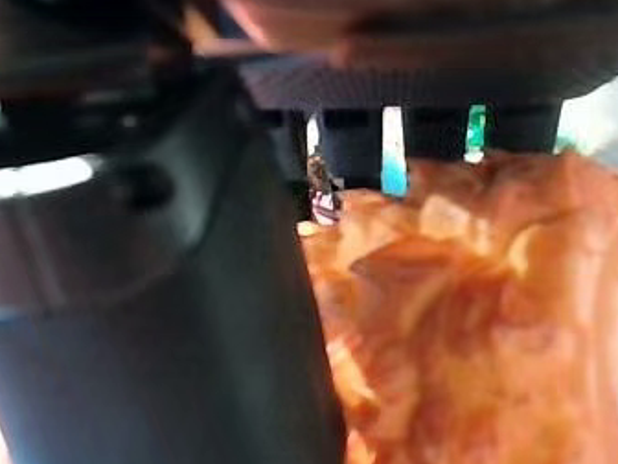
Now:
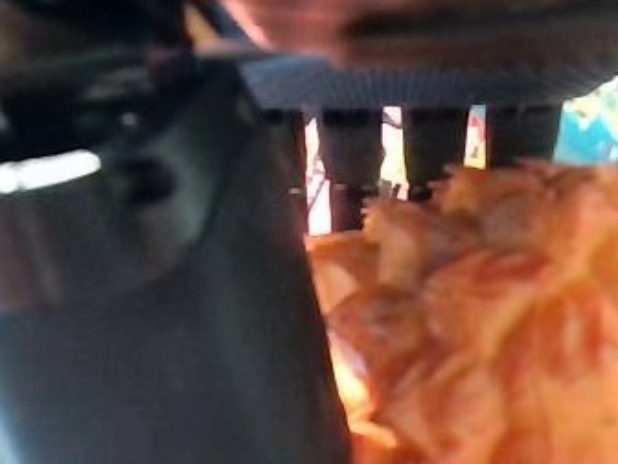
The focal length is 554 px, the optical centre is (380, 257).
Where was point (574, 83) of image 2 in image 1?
on the gripper
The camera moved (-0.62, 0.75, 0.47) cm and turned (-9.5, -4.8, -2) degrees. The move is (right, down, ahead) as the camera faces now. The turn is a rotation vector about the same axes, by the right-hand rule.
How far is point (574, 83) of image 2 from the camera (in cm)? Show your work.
Same point in image 1: it moves with the camera, so can't triangulate
Estimated depth: about 7.5 cm
